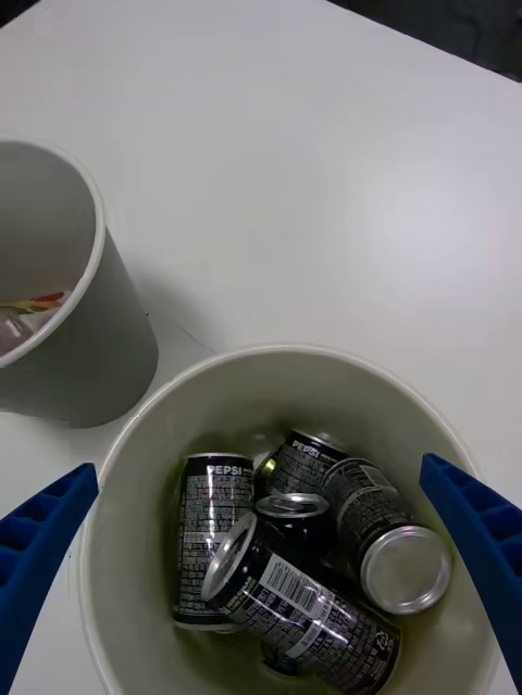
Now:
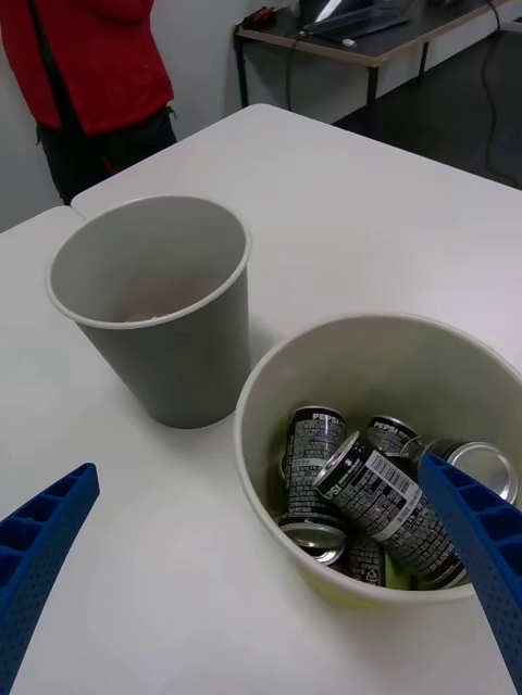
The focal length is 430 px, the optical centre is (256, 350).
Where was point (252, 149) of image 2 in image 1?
[145, 14]
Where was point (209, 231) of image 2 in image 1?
[61, 190]
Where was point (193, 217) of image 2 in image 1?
[33, 171]
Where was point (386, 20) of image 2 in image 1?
out of view
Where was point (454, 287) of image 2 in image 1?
[396, 215]
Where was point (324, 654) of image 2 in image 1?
hidden
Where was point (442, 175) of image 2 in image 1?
[387, 49]
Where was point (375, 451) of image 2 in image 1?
[274, 554]
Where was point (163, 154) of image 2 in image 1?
[24, 25]
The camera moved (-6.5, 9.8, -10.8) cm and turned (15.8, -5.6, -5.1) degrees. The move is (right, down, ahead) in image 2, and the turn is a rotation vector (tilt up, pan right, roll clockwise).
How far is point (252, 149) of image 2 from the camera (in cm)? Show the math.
Match in image 1: (145, 14)
Lens distortion: too large to triangulate
Estimated depth ≈ 102.4 cm
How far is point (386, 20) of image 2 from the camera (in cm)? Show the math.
Match in image 1: out of view, so can't triangulate
Estimated depth ≈ 189.1 cm
